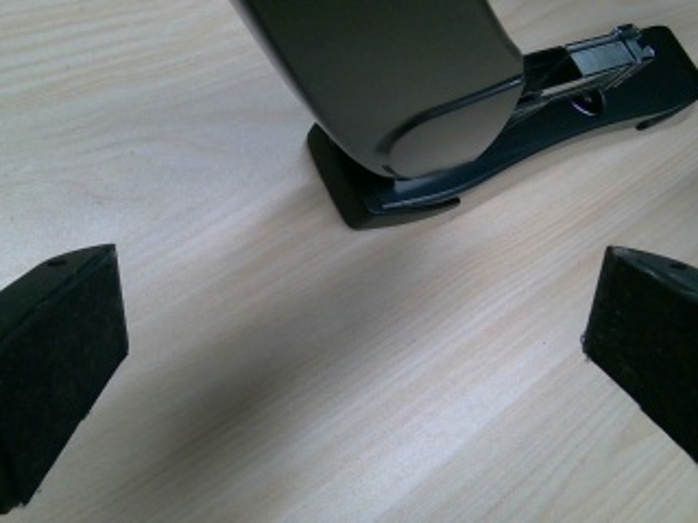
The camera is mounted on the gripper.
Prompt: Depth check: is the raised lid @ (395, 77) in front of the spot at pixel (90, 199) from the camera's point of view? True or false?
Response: True.

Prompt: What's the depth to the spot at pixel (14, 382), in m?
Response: 0.059 metres.

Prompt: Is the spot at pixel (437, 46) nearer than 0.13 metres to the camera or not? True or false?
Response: True.

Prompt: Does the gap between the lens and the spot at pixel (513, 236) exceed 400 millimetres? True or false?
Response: False.

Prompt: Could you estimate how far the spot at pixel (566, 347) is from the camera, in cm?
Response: 19.8 centimetres.

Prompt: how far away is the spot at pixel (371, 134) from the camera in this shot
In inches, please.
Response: 4.0 inches.

